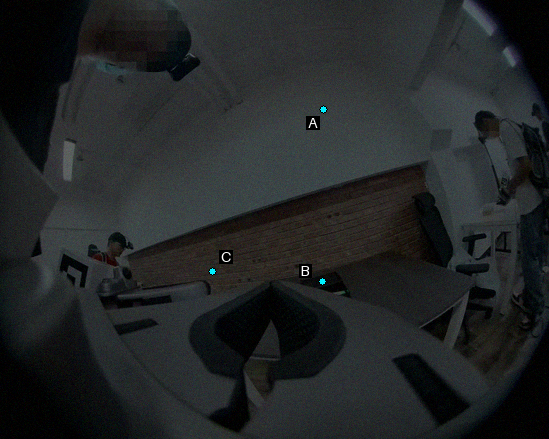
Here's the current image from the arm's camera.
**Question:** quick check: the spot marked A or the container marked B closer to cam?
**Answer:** container marked B

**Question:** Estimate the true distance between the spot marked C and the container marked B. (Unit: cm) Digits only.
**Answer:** 121.2

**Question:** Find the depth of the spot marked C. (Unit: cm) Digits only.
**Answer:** 134.7

